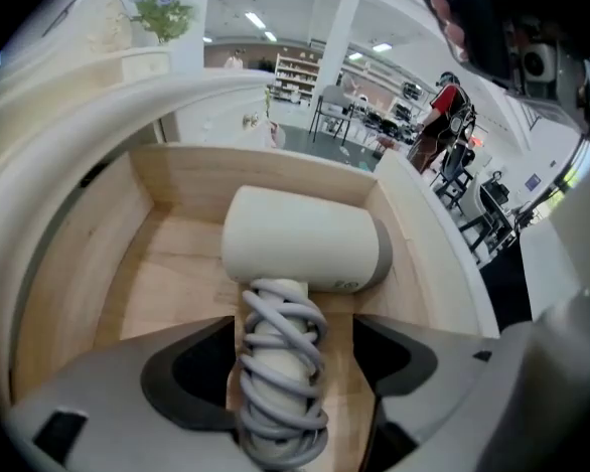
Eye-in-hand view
3D dist the spot at pixel (362, 230) to the cream hair dryer seen at (299, 253) (millimetres):
45
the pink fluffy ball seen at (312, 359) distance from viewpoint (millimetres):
Not in the image
